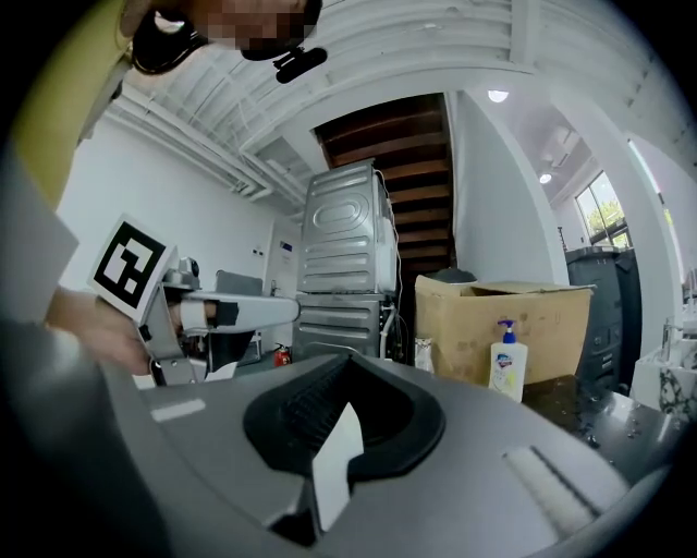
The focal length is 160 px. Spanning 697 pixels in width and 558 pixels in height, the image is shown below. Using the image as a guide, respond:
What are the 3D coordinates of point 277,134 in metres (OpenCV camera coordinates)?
(-0.728, -1.385, 1.246)

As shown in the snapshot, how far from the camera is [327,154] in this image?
1486mm

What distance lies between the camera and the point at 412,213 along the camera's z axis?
71.84 inches

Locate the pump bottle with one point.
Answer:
(504,360)

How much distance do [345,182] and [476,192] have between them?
112.8 centimetres

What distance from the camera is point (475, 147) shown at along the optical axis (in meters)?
0.912

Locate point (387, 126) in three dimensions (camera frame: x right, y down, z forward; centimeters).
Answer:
(33.0, -137.6, 120.4)

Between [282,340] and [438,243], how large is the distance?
281.9 centimetres

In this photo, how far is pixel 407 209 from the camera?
1843 millimetres

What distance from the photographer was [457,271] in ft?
3.863

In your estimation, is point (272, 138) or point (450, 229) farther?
point (450, 229)

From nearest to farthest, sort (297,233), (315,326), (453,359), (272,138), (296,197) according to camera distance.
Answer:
(453,359) < (315,326) < (272,138) < (296,197) < (297,233)

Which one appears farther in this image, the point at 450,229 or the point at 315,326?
the point at 450,229

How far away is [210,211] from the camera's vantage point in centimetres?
159.6

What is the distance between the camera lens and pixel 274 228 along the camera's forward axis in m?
2.540

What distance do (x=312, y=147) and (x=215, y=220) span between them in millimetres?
1455

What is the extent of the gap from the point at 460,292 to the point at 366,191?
76.9 cm

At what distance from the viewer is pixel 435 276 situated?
48.26 inches
